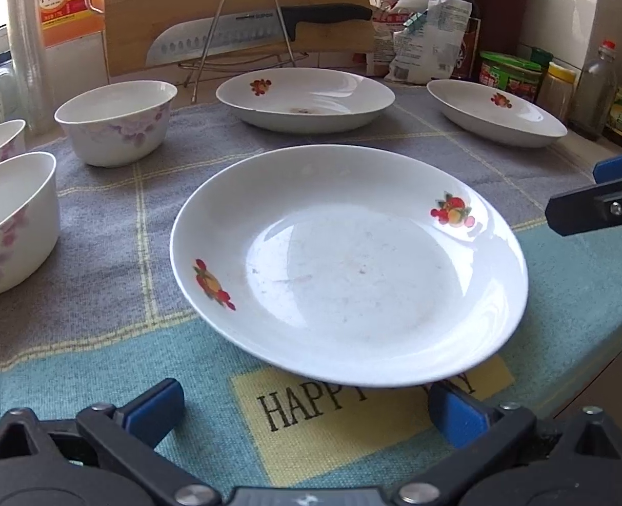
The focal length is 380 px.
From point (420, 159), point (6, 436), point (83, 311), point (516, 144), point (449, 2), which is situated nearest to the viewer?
point (6, 436)

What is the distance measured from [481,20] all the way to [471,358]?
621 mm

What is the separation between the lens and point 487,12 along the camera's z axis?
0.504 m

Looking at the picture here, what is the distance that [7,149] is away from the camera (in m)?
0.240

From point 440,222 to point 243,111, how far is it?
0.646 feet

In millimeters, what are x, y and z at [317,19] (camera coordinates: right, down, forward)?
(8, -305, 432)

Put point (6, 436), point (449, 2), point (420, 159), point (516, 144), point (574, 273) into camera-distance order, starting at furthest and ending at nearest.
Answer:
point (449, 2) > point (516, 144) > point (420, 159) > point (574, 273) > point (6, 436)

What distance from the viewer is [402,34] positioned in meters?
0.496

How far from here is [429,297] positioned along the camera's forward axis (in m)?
0.192

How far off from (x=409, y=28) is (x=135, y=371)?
563 millimetres

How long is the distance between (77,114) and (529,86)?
60.0 cm

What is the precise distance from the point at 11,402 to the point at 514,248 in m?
0.268

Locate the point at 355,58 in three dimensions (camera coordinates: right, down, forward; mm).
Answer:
(73, -324, 575)

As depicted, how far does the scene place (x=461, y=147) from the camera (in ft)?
1.190

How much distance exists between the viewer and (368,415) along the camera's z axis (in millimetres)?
145

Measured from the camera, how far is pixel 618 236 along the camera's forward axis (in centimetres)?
27.1

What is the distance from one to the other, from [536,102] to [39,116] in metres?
0.735

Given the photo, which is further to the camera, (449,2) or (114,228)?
(449,2)

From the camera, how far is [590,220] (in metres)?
0.130

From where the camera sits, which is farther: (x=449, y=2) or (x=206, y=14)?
(x=449, y=2)

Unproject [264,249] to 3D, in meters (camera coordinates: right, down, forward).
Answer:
(-0.026, -0.002, 0.213)

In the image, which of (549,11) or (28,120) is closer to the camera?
(28,120)

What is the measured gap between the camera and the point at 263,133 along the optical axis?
1.139 ft
